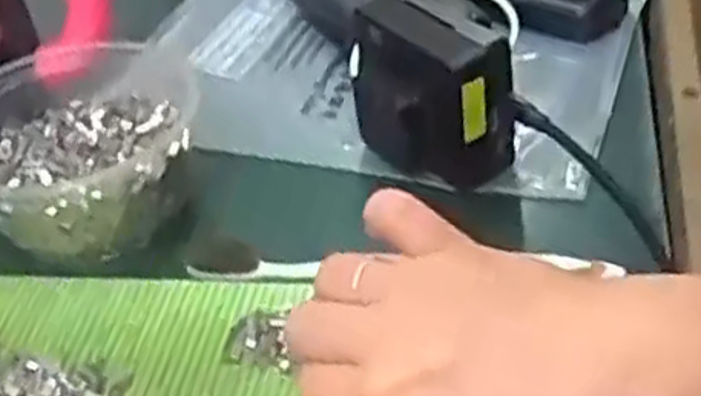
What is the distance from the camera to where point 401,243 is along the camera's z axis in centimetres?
35.4

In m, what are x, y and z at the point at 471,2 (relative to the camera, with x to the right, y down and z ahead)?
(0.068, -0.109, 0.579)

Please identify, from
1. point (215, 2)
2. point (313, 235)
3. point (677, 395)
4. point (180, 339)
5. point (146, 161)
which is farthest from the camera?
point (215, 2)

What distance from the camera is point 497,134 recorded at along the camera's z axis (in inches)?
18.71

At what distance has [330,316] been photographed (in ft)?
1.145

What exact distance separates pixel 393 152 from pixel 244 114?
0.088 m

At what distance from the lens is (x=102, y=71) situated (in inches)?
20.47

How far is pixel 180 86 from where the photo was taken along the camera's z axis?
509mm

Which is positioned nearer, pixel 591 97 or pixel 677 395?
pixel 677 395

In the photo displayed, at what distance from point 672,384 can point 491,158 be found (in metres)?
0.199

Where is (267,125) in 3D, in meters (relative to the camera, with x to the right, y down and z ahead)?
(-0.042, -0.037, 0.539)

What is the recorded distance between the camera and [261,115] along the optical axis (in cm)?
54.6

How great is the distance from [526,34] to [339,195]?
15.3 cm

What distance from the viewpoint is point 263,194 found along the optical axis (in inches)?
20.65

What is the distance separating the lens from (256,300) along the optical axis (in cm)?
43.6

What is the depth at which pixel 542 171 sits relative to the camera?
1.619ft

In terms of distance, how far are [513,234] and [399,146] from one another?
0.227 ft

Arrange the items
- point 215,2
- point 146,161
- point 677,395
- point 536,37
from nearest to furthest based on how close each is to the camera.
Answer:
point 677,395, point 146,161, point 536,37, point 215,2

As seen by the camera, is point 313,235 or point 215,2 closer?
point 313,235

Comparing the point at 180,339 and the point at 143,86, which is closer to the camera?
the point at 180,339

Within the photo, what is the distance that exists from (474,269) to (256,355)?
0.113 metres

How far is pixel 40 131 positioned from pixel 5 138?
0.055 feet

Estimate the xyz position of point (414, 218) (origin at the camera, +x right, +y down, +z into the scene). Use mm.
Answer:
(22, 7, 349)
